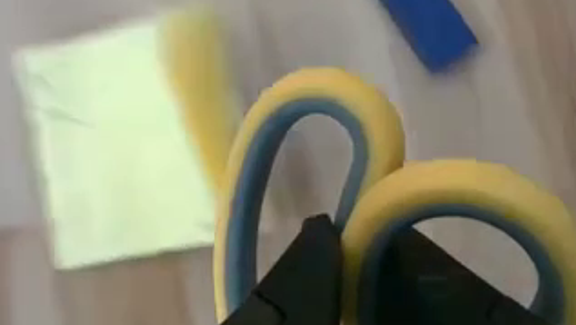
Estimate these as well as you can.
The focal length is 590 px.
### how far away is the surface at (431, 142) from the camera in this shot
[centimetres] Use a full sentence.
The camera sees the surface at (431, 142) at a depth of 23.1 cm.

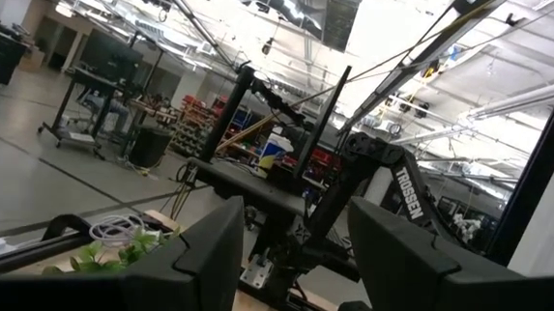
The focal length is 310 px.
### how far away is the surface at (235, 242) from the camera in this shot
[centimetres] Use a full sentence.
The camera sees the surface at (235, 242) at a depth of 8.7 cm.

